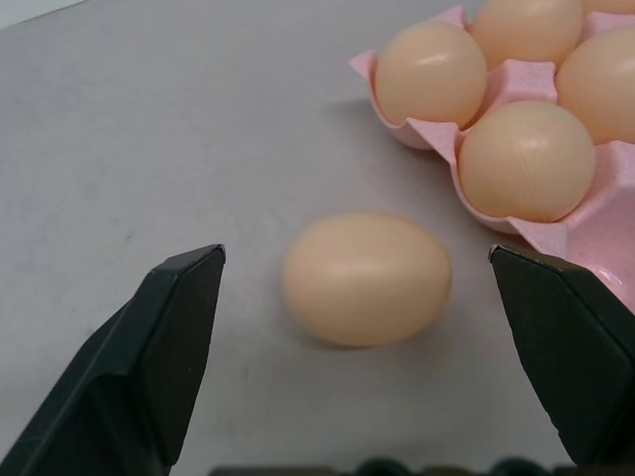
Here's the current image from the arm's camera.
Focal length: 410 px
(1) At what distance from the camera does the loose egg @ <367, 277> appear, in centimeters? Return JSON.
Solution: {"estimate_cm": 9.9}
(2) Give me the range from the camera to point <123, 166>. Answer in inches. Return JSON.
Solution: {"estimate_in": 6.0}
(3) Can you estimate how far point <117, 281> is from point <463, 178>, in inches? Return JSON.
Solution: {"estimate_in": 4.5}
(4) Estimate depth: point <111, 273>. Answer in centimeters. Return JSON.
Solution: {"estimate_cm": 13.1}
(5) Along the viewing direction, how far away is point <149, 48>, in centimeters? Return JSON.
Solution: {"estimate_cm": 18.6}
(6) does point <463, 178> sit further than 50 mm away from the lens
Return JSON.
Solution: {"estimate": true}
